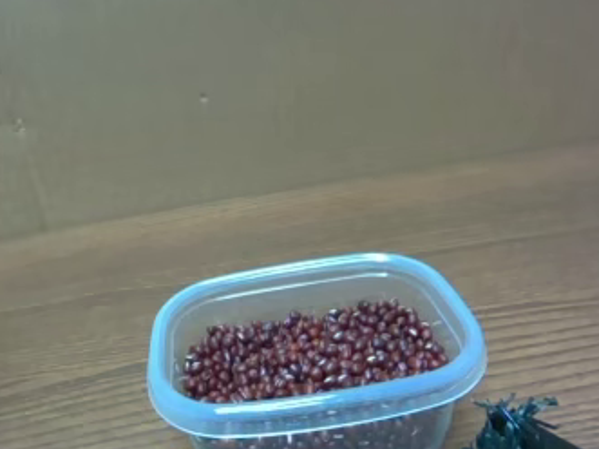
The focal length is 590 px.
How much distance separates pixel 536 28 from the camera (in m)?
0.629

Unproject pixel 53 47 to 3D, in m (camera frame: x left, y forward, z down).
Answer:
(0.241, 0.544, -0.174)

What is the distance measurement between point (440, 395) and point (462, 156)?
1.474 ft

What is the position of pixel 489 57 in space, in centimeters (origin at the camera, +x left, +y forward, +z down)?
(-18.7, 63.2, -16.9)

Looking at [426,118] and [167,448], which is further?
[426,118]

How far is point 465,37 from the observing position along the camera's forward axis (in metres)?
0.618

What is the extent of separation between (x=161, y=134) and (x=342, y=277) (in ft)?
1.050

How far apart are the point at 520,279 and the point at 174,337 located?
0.264 meters

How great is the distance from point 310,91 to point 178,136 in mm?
144

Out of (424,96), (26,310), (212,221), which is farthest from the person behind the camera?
(424,96)

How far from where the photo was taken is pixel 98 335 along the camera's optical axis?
0.431 metres

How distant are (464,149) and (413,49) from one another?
126 mm

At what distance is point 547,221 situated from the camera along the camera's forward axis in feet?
1.733

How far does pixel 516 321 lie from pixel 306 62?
32.1cm

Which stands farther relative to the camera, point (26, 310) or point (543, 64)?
point (543, 64)

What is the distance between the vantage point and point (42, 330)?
445 millimetres

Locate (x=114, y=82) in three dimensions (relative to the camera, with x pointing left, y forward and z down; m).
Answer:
(0.185, 0.569, -0.143)

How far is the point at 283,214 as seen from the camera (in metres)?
0.595

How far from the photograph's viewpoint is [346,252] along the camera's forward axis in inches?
20.28

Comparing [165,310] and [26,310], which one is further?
[26,310]

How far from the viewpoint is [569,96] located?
2.189 ft

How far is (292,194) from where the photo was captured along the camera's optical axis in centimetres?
63.5

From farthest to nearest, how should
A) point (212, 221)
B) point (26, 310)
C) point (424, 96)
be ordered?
point (424, 96) > point (212, 221) > point (26, 310)
